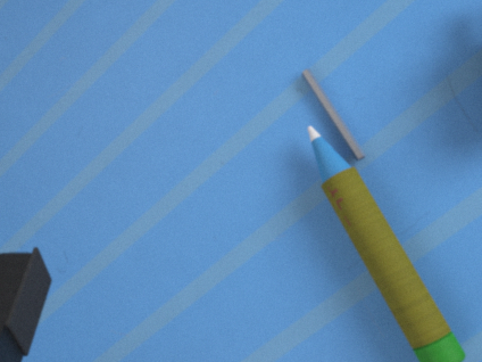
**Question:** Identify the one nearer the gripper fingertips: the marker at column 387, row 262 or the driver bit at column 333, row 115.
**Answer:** The marker

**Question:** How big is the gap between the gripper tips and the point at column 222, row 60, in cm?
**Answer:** 18 cm

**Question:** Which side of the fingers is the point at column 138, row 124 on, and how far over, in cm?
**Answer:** 6 cm to the left

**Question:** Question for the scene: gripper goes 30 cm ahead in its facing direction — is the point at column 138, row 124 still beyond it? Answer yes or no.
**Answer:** No

